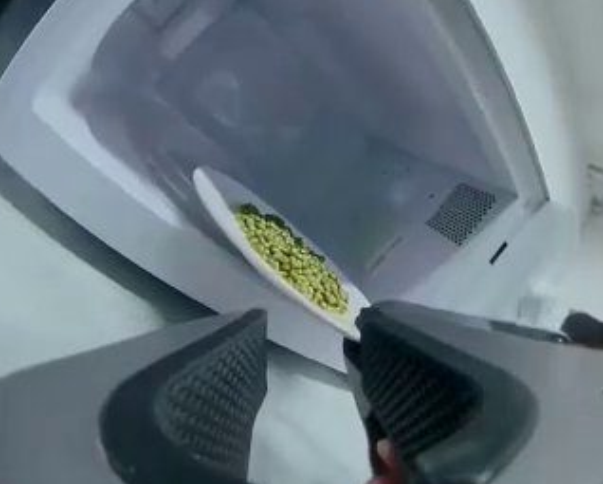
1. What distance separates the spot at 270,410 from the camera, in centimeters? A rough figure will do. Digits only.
16
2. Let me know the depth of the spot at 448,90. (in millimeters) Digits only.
162
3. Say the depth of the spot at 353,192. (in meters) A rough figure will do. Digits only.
0.37
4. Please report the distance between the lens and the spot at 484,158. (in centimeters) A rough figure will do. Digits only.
20
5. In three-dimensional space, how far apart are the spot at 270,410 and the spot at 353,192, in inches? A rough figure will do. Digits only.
11
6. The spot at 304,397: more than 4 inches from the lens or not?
Yes.
